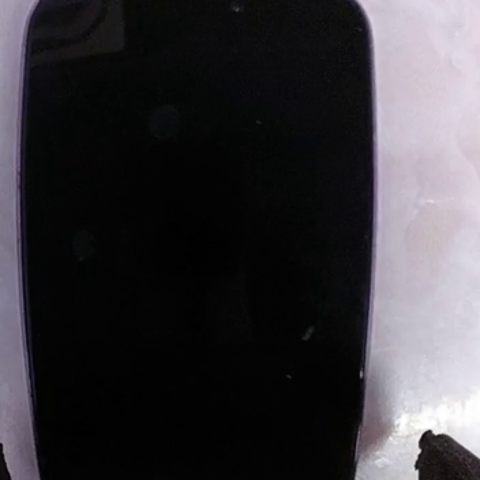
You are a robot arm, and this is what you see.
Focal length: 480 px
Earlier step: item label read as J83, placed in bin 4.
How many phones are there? One
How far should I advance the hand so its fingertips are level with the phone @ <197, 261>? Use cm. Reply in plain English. 2.2cm more.
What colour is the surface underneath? Pale pinkish white
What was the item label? J83
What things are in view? A phone with a dark screen lies on a pale, shiny surface, with dark gripper tips at the bottom corners.
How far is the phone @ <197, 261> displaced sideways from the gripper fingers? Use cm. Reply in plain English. Should be 0.3cm left.
